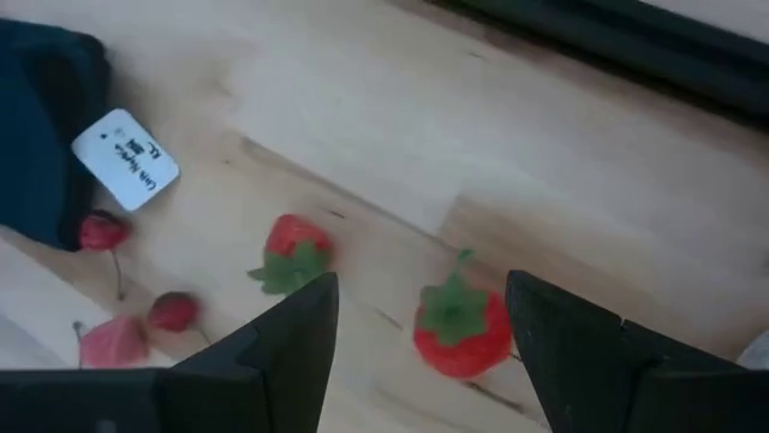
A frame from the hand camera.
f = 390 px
<question>To push the strawberry at (291,254) away from the gripper, which side of it should your hand go on, left or right, as seen from the camera?
[a] left [b] right</question>
<answer>[b]</answer>
<question>Suppose the image were accidentally flipped left-to-right. On which side of centre would the white tag at (126,158) then be, right or left?
[a] right [b] left</question>
<answer>[a]</answer>
<question>If a cursor moved straight across the picture from right to left, would it pass the strawberry at (291,254) before the white tag at (126,158)?
[a] no [b] yes</question>
<answer>[b]</answer>
